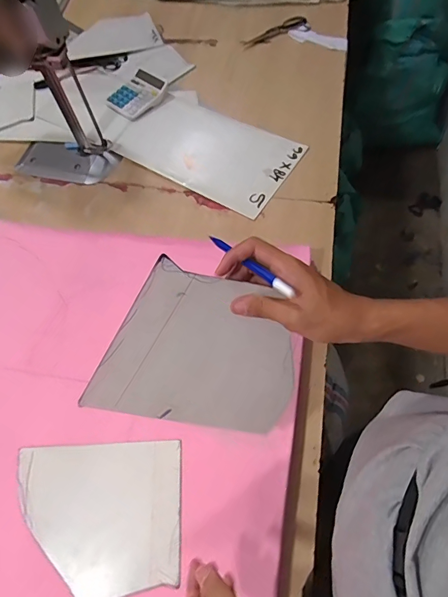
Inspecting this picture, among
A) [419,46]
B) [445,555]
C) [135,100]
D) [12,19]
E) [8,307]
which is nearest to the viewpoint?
[445,555]

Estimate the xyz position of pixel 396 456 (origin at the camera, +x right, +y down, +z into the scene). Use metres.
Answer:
(0.181, 0.165, 0.420)

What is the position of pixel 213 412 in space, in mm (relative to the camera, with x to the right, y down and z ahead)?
(-14, 143, 504)

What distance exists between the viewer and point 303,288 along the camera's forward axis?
0.389 metres

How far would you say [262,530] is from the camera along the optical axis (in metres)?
0.572

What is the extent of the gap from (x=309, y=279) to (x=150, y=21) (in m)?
1.214

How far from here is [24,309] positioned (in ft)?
2.512

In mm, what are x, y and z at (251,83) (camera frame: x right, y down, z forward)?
(84, -653, 1215)

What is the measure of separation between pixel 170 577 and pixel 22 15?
0.872 metres

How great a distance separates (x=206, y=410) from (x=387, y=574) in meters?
0.245

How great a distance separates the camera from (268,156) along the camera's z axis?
940 millimetres

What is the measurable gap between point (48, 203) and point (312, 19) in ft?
3.283

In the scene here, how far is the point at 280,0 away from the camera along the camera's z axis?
1.235 m

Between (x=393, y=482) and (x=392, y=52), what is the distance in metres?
1.753

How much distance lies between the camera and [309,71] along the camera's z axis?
117.0 cm

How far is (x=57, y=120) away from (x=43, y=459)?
2.717 feet

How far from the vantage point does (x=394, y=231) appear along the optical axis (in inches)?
66.05

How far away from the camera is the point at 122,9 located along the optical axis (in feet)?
4.084

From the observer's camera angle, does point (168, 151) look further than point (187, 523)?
Yes

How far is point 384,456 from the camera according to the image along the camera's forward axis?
1.447ft

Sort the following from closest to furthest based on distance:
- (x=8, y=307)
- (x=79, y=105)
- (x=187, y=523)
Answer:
1. (x=187, y=523)
2. (x=8, y=307)
3. (x=79, y=105)

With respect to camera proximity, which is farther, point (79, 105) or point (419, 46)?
point (419, 46)

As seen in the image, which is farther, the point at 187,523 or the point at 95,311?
the point at 95,311
